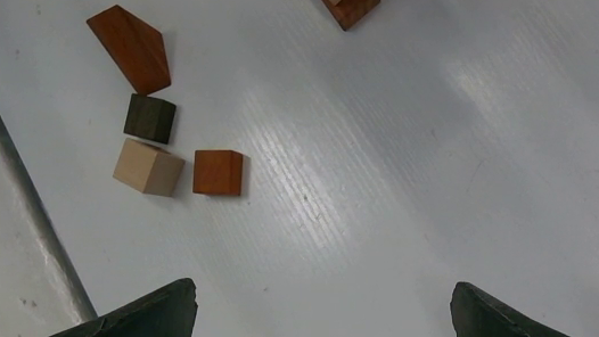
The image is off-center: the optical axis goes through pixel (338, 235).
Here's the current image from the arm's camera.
Determine the 3D coordinates of the reddish wedge in the camera frame, defined as x right, y up, z forward, and express them in cm.
Answer:
[-14.5, 13.2, 31.0]
